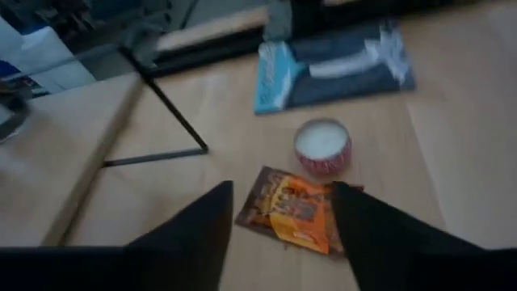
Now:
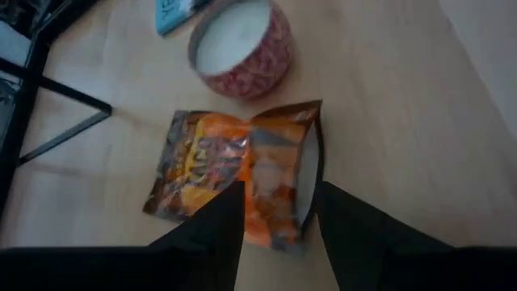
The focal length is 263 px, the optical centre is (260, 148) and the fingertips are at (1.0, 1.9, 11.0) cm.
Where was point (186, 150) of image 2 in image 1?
[272, 191]
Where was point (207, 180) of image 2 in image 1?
[290, 212]
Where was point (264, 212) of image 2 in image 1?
[327, 235]
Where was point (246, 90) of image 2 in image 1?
[323, 170]
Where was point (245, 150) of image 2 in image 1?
[320, 202]
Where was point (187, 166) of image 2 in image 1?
[273, 200]
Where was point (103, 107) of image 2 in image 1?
[203, 146]
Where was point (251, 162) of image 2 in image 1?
[323, 208]
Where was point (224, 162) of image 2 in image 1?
[302, 204]
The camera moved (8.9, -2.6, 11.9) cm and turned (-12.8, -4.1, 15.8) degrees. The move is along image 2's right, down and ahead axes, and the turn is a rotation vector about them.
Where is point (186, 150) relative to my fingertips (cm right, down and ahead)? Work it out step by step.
Same point in image 1: (272, 191)
Lens distortion: small
Without the rotation = (272, 191) rotated by (12.8, 4.1, -15.8) degrees = (294, 125)
Disparity in x = 294 - 186 = 108 px
Pixels from centre = 294 - 260 = 34 px
Depth = (focal length × move right - pixels from centre × move ahead) / disparity = (263 × 8.9 - 34 × 11.9) / 108 = (2340.7 - 404.6) / 108 = 1936.1 / 108 = 17.9 cm
Right of the camera = (x - centre x) × depth / focal length = (186 - 260) × 17.9 / 263 = -5.0 cm
Down from the camera = (y - centre y) × depth / focal length = (150 - 148) × 17.9 / 263 = 0.1 cm
Offset = (right, down, depth) - fingertips = (-5.0, 0.1, 17.9) - (1.0, 1.9, 11.0) = (-6.0, -1.8, 6.9) cm
Would closing now pinch that exact spot? no
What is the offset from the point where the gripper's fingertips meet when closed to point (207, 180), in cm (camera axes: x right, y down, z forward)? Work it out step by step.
Same point in image 1: (290, 212)
Lens distortion: small
Without the rotation = (290, 212) rotated by (12.8, 4.1, -15.8) degrees = (316, 140)
Disparity in x = 316 - 207 = 109 px
Pixels from centre = 316 - 260 = 56 px
Depth = (focal length × move right - pixels from centre × move ahead) / disparity = (263 × 8.9 - 56 × 11.9) / 109 = (2340.7 - 666.4) / 109 = 1674.3 / 109 = 15.4 cm
Right of the camera = (x - centre x) × depth / focal length = (207 - 260) × 15.4 / 263 = -3.1 cm
Down from the camera = (y - centre y) × depth / focal length = (180 - 148) × 15.4 / 263 = 1.9 cm
Offset = (right, down, depth) - fingertips = (-3.1, 1.9, 15.4) - (1.0, 1.9, 11.0) = (-4.1, 0.0, 4.4) cm
Would closing now pinch that exact spot? no
